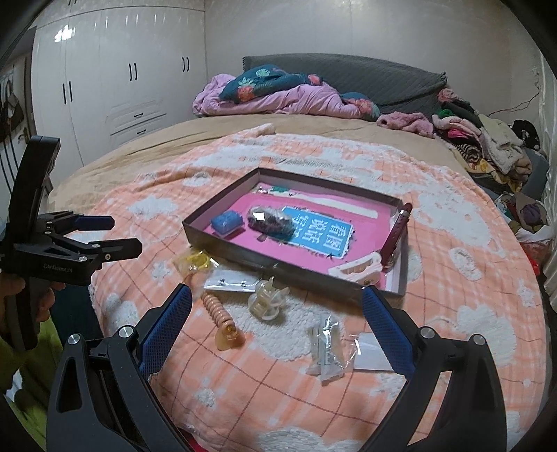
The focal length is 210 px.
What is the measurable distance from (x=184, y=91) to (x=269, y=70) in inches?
56.84

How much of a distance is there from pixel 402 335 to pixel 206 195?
423 millimetres

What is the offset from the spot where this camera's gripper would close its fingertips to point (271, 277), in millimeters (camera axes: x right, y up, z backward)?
(-8, -24, -130)

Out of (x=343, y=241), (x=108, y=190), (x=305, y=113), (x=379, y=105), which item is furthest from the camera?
(x=379, y=105)

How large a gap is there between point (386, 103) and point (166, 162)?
1.89 metres

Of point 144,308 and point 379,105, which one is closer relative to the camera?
point 144,308

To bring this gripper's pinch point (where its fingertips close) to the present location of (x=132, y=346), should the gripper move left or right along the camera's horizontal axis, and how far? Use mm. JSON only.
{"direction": "left", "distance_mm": 57}

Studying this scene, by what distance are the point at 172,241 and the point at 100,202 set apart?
1.058 feet

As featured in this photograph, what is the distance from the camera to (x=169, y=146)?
82.2 cm

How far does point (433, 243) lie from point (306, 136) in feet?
2.23

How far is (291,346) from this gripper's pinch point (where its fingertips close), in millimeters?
110

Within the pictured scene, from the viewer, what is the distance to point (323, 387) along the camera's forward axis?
158 millimetres

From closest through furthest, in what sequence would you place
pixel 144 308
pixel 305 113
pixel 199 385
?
pixel 199 385, pixel 144 308, pixel 305 113

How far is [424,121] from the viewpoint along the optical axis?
112.2 cm

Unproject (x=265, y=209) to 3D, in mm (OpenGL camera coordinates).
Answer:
(-17, 30, -327)

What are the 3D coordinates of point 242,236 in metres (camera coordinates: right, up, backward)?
(-0.051, -0.012, -0.321)

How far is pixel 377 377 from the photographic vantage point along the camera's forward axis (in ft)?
0.51

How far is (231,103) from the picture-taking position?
1.44m

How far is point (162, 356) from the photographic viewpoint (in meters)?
0.07

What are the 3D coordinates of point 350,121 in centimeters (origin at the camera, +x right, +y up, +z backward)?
(49.0, 70.9, -123.4)

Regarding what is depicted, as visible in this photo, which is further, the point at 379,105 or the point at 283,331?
the point at 379,105

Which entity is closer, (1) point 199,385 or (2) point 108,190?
(1) point 199,385

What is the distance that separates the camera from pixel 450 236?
307 mm

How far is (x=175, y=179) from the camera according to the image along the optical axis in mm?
499

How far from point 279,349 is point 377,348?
101mm

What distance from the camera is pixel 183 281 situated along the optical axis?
260mm

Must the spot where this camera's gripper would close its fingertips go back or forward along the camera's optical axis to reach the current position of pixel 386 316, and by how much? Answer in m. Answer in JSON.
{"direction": "back", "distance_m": 0.047}
